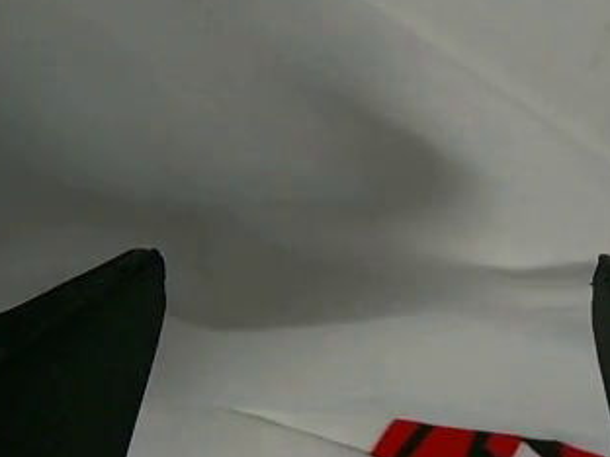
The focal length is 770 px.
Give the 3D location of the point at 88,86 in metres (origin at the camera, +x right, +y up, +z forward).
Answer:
(-0.048, 0.032, 0.177)

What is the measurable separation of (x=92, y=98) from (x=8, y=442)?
0.097 metres

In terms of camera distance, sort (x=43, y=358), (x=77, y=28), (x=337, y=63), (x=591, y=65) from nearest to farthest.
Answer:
(x=43, y=358)
(x=77, y=28)
(x=337, y=63)
(x=591, y=65)

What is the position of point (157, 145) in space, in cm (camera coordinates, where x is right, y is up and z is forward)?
(-3.5, 2.0, 18.9)

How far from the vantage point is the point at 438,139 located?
0.694ft

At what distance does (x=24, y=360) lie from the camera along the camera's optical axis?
103 millimetres

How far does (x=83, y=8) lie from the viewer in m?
0.167

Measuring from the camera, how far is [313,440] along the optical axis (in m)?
0.262

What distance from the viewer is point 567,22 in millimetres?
203

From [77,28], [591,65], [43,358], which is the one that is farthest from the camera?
[591,65]

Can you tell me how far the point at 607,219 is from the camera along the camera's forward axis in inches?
9.75

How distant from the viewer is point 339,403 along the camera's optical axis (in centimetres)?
25.6

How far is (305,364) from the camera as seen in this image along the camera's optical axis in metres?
0.242

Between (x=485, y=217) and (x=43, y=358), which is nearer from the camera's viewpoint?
(x=43, y=358)

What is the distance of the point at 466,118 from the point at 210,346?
9.8 centimetres

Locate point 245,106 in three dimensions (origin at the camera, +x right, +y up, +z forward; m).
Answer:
(-0.014, 0.030, 0.190)

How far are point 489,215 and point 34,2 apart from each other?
139mm

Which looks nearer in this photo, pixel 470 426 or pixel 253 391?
pixel 253 391

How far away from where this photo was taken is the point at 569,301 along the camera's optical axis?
0.264 m

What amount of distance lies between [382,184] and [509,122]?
0.041m

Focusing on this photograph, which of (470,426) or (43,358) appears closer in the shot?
(43,358)

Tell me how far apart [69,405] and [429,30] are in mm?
126

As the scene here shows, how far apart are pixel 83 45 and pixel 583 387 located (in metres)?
0.223
